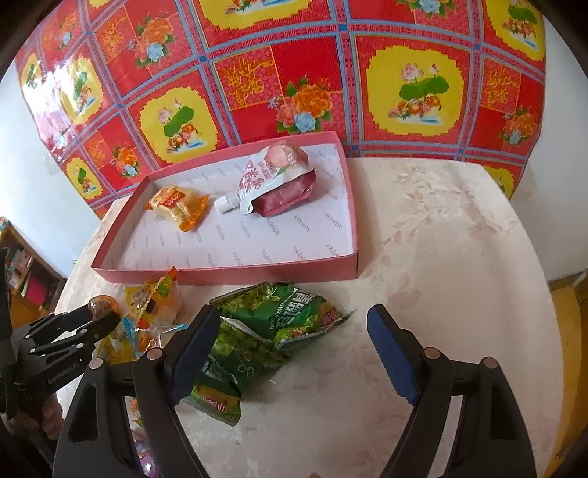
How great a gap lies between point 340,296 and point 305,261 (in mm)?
37

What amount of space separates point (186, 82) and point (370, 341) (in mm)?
306

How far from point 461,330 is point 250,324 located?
0.13 metres

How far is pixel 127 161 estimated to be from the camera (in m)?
0.27

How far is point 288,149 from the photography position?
200 mm

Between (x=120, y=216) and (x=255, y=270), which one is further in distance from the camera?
(x=120, y=216)

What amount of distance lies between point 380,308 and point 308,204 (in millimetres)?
129

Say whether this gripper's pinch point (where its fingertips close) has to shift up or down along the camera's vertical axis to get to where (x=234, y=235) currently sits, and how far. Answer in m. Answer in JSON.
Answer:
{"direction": "up", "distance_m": 0.047}

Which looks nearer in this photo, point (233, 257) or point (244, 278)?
point (244, 278)

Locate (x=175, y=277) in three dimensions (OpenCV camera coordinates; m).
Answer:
(-0.086, 0.022, 0.146)

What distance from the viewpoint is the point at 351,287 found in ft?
0.49

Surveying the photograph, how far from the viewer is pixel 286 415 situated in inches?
4.16

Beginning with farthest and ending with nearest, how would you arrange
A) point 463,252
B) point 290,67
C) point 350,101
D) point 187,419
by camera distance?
point 350,101, point 290,67, point 463,252, point 187,419

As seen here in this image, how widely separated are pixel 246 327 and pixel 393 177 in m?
0.20

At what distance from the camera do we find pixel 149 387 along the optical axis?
0.164ft

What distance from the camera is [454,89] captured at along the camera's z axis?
0.15m

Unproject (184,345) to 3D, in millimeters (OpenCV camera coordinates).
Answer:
(-42, 38, 73)

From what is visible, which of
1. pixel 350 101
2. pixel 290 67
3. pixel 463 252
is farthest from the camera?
pixel 350 101

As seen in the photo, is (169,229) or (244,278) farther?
(169,229)

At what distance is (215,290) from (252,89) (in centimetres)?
20.7

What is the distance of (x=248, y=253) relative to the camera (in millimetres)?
185

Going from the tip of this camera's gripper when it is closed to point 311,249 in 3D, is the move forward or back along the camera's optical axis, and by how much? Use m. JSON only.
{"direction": "forward", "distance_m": 0.046}

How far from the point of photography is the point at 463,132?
0.19 m

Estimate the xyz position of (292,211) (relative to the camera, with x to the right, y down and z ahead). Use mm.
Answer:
(-2, -33, 205)

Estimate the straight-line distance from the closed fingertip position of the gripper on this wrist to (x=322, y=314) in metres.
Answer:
0.02

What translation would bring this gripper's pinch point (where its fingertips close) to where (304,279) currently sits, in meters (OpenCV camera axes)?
(0.005, -0.014, 0.024)

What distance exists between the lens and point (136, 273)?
165 mm
